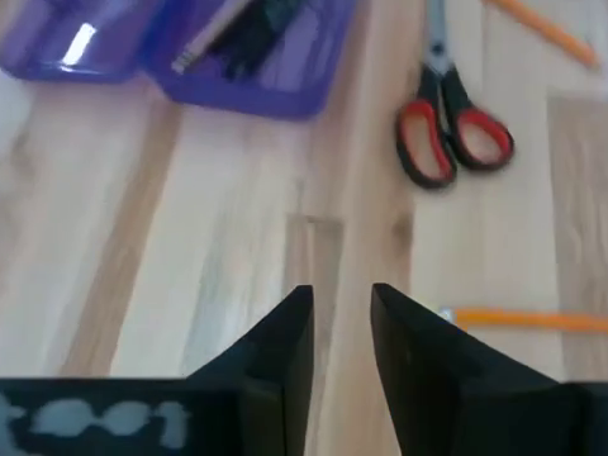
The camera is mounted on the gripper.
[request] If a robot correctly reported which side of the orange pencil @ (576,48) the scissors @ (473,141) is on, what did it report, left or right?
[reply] Left.
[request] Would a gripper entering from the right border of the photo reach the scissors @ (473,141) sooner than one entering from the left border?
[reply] Yes.
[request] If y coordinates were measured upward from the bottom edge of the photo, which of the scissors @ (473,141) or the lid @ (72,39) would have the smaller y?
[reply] The scissors.
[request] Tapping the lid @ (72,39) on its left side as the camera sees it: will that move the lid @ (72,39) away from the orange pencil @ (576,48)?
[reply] No.
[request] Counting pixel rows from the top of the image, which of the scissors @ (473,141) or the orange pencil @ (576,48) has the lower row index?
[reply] The orange pencil.
